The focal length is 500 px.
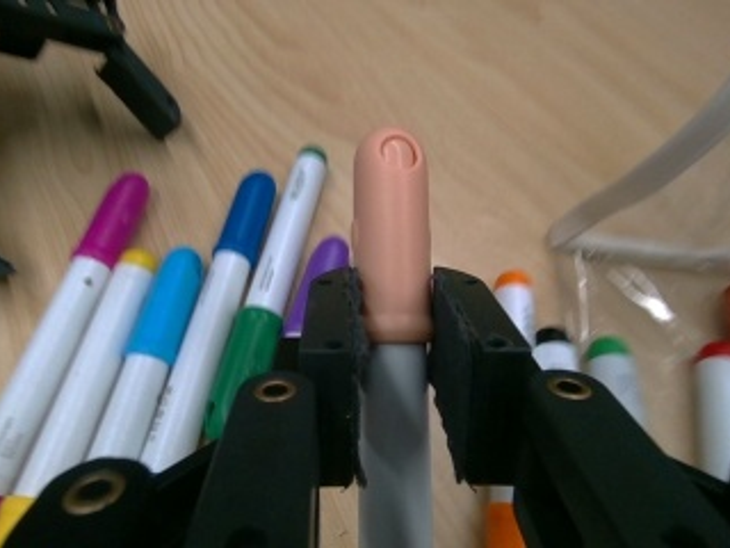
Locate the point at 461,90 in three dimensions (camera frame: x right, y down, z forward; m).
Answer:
(0.054, -0.104, 0.281)

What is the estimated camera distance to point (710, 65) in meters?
0.320

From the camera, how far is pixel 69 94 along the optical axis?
0.811 ft

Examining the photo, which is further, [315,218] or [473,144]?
[473,144]

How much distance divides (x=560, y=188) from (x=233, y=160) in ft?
0.520

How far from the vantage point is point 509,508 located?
0.483ft

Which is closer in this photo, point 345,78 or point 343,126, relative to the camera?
point 343,126

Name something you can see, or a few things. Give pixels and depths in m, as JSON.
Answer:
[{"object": "peach-capped marker", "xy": [393, 240], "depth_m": 0.097}]

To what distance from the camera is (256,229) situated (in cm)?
19.6

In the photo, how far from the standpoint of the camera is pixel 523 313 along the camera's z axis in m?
0.187

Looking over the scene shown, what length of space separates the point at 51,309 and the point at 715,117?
21.0 cm

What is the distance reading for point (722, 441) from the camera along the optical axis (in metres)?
0.170

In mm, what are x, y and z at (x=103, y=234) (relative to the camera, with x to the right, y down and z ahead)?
(-99, -15, 185)

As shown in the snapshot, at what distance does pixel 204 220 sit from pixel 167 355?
7.0cm

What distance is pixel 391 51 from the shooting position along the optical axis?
294mm

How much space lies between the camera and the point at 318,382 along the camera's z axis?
71mm

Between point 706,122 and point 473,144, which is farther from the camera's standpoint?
point 473,144

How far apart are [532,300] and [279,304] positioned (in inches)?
3.84
